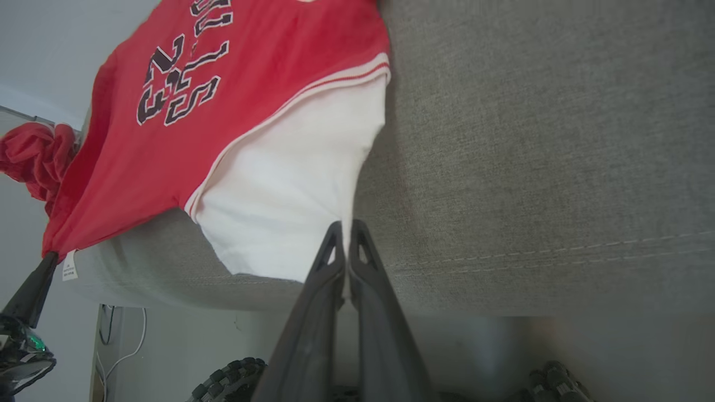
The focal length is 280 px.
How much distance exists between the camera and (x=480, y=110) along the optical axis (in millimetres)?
116

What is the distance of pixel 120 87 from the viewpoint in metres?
0.299

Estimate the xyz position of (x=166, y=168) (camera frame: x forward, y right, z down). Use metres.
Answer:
(0.217, -0.154, -0.025)

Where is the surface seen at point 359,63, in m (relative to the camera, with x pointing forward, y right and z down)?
(0.141, 0.001, -0.071)

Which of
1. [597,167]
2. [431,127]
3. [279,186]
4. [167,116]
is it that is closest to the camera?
[597,167]

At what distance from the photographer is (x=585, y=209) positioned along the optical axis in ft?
0.333

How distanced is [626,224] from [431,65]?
0.328ft

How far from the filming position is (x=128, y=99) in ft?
0.917

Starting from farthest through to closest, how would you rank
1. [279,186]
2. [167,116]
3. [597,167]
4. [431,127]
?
[167,116]
[279,186]
[431,127]
[597,167]

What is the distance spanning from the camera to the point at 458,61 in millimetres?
120

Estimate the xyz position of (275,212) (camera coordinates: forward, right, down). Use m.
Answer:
(0.156, -0.047, 0.007)

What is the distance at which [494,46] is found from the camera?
113 millimetres

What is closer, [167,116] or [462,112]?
[462,112]

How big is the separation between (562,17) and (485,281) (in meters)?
0.112

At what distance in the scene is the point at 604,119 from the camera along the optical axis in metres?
0.097

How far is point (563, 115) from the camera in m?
0.103

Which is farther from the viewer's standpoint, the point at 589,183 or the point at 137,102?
the point at 137,102

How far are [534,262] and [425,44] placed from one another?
0.355 feet

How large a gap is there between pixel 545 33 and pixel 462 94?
0.122 ft

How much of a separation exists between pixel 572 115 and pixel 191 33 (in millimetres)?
273

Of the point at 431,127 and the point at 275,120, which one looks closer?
the point at 431,127

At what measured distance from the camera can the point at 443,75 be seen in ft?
0.403

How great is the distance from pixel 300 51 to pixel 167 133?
14.6cm
